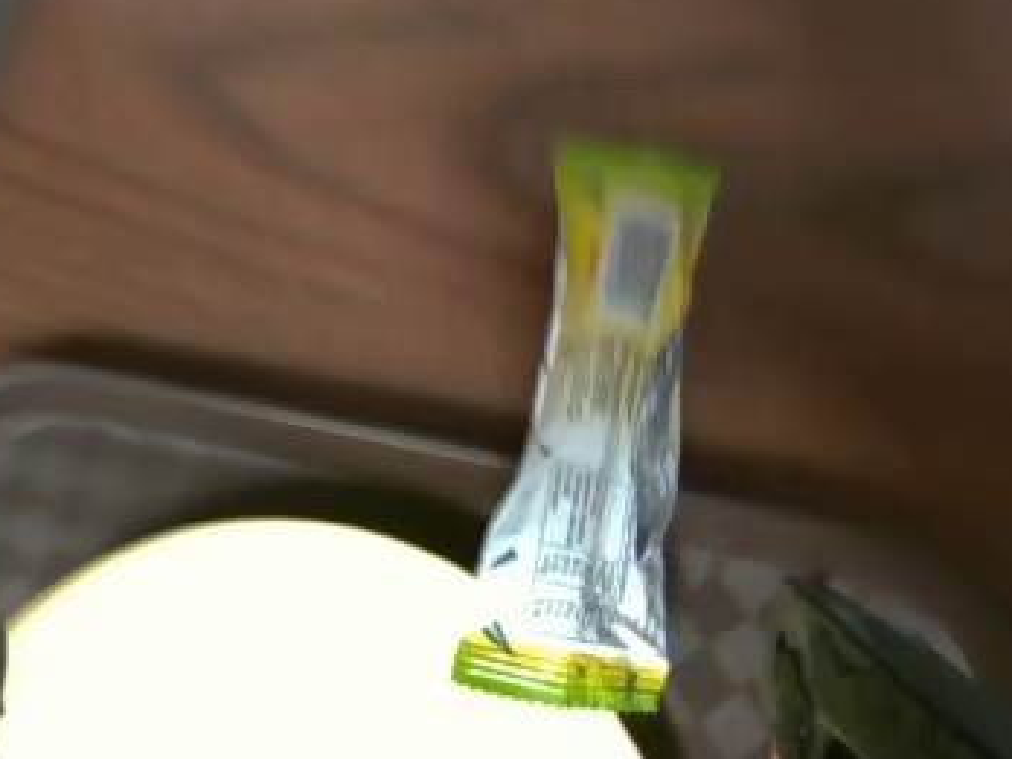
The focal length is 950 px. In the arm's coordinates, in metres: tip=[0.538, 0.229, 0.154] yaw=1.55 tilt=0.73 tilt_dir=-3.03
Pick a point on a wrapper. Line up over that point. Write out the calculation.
Wrapper: at (571, 562)
Going straight down, the gripper lands at: (439, 624)
Gap right in the picture ≈ 0.031 m
Gap up in the picture ≈ 0.015 m
Picture right, in the arm's axes = (cos(yaw), sin(yaw)) = (cos(1.55), sin(1.55)) = (0.021, 1.000)
Picture up, in the arm's axes = (-sin(yaw), cos(yaw)) = (-1.000, 0.021)
Move = gap right × picture right + gap up × picture up = 0.031 × (0.021, 1.000) + 0.015 × (-1.000, 0.021) = (-0.014, 0.031) m
Goal = tip + move = (0.538, 0.229) + (-0.014, 0.031) = (0.524, 0.260) m
Length of the move = √((-0.014)² + 0.031²) = 0.034 m
Already lined up (within 0.02 m)? 0.034 ≥ 0.02, so no
